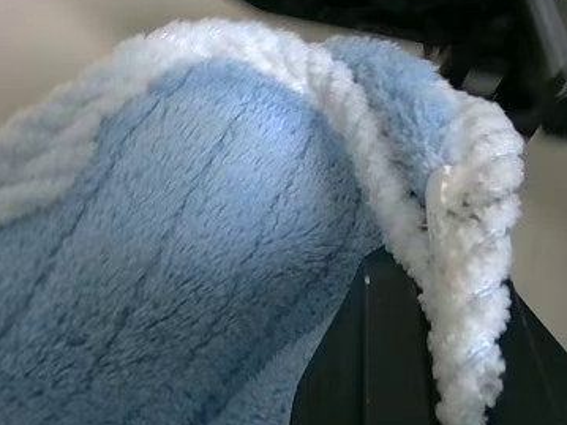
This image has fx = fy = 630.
sensor-to-spot at [105, 142] distance: 9.4 centimeters
range the spot at [482, 221] to the spot at [439, 297]: 1.0 centimeters
farther from viewpoint the spot at [439, 297] vs the spot at [166, 187]: The spot at [166, 187]
closer to camera (the spot at [408, 62] vs the spot at [482, 221]): The spot at [482, 221]
depth at the spot at [551, 90]: 9.2 centimeters
real distance the spot at [105, 142] to the spot at [536, 402]: 6.8 centimeters
